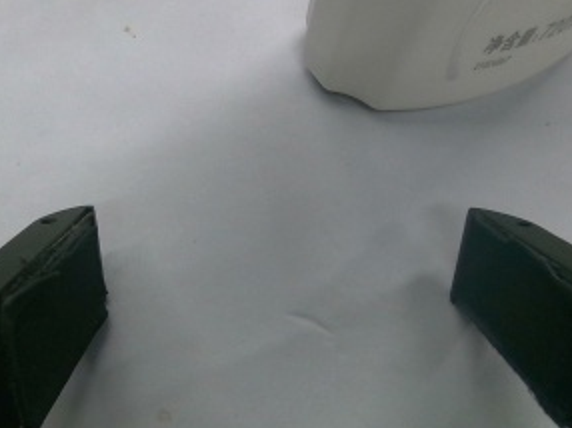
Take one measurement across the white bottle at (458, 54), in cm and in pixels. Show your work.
Physical span ~ 7.6 cm
Edges: (307, 54), (565, 54)
Apparent span = 565 - 307 = 258 px
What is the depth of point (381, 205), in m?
0.11
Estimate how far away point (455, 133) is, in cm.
12.4
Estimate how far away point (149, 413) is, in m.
0.09
